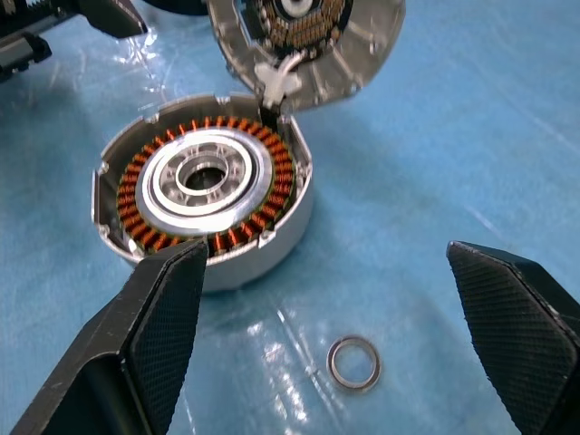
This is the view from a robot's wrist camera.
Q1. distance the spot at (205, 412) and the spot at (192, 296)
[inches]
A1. 2.6 in

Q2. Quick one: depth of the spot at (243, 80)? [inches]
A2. 6.6 in

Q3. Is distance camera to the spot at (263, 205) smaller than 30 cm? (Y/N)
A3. Y

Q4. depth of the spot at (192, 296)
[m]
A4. 0.087 m

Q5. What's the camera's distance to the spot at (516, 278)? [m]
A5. 0.072 m

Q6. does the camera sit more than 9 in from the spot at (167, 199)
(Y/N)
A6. N

